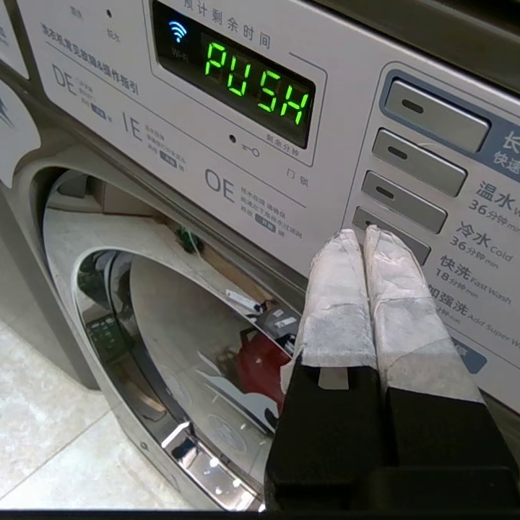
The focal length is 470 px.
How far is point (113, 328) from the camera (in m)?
0.558
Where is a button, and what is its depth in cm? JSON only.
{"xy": [396, 150], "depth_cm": 13.3}
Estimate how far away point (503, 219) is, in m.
0.126
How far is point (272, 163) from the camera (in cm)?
16.7
